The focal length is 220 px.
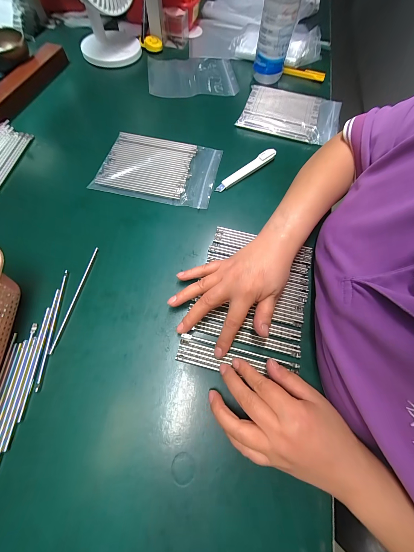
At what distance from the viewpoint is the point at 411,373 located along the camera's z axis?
0.535 feet

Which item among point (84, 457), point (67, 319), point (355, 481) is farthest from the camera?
point (67, 319)

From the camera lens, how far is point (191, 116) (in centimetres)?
50.4

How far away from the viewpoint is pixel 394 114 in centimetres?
23.1

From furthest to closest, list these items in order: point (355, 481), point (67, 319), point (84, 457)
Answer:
point (67, 319)
point (84, 457)
point (355, 481)

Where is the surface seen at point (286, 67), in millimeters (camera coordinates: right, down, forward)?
(184, -483, 484)

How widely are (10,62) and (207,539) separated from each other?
0.88 metres

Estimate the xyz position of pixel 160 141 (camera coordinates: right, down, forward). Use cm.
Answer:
(-8.6, -25.1, 39.8)

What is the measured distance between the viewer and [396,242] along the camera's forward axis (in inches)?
7.94

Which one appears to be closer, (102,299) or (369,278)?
(369,278)

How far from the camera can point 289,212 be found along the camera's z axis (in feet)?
0.86

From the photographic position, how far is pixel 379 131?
239 millimetres

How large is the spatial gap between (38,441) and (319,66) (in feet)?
2.88

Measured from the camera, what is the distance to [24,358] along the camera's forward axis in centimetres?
25.7

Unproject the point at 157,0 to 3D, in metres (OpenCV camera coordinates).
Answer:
(-0.134, -0.743, 0.567)

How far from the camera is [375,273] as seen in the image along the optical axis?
21.2cm

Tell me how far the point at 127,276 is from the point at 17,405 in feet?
0.59

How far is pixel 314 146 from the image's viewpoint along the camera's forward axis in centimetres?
40.3

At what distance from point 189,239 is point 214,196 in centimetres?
9.0

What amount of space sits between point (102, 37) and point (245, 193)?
0.60m

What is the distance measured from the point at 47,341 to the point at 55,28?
894 millimetres

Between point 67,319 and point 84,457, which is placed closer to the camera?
point 84,457

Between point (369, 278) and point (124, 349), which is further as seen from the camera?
point (124, 349)
